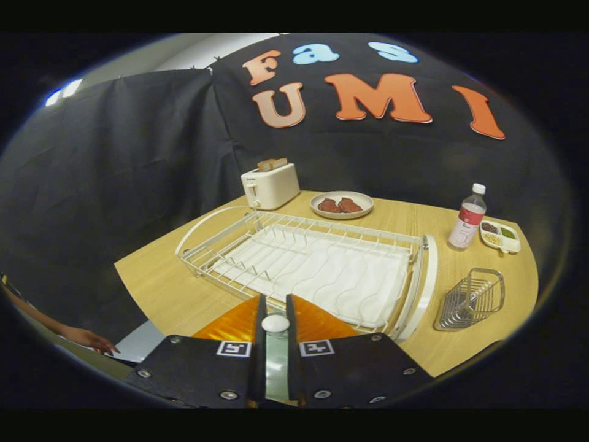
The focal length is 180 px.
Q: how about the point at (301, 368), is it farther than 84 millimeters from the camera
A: no
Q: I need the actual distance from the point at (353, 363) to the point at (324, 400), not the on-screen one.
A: Taking depth into account, the point at (353, 363) and the point at (324, 400) are 23 millimeters apart.
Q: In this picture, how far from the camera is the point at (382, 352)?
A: The range from the camera to the point at (382, 352) is 61 millimeters.
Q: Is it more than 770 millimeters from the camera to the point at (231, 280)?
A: no
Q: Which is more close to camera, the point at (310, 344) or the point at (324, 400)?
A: When the point at (310, 344) and the point at (324, 400) are compared by distance to the camera, the closer is the point at (324, 400).
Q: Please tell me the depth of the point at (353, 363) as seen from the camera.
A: From the viewpoint of this photo, the point at (353, 363) is 57 millimeters away.
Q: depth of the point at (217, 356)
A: The point at (217, 356) is at a depth of 56 millimeters.
